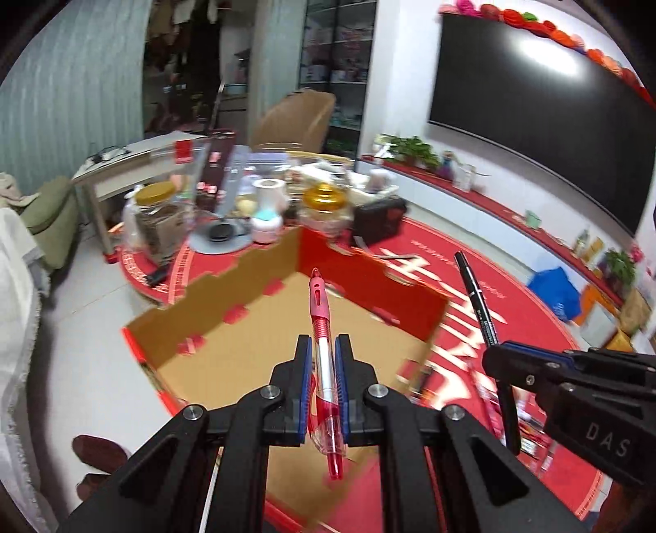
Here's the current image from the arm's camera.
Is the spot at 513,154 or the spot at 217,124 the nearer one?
the spot at 513,154
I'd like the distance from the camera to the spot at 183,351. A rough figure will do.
approx. 28cm
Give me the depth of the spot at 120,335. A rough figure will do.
approx. 73cm
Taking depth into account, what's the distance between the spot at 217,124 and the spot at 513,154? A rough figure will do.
approx. 380cm
